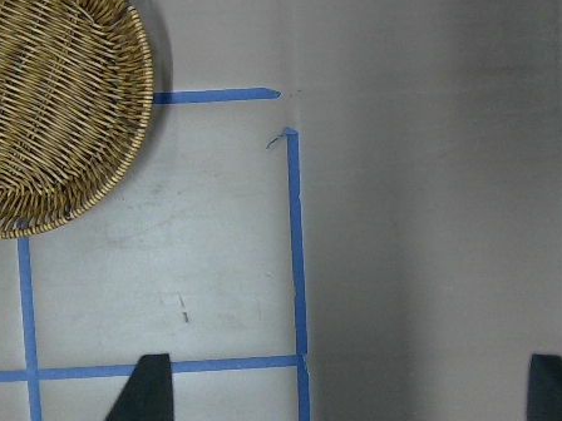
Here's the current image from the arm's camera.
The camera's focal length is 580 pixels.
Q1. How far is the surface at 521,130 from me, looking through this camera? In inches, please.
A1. 19.9

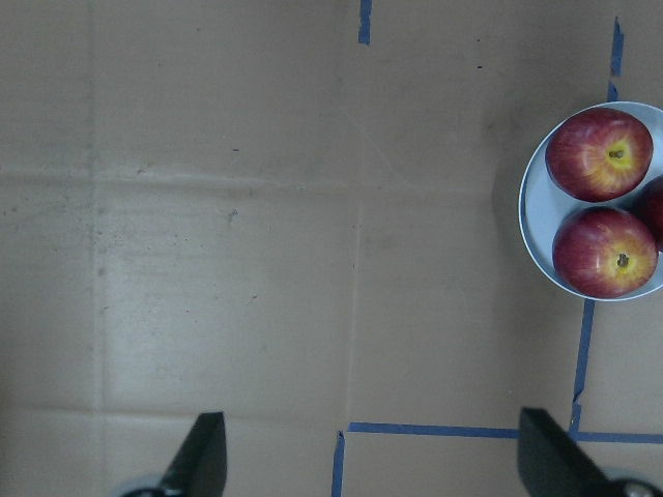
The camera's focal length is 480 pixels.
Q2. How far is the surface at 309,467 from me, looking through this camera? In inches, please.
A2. 19.2

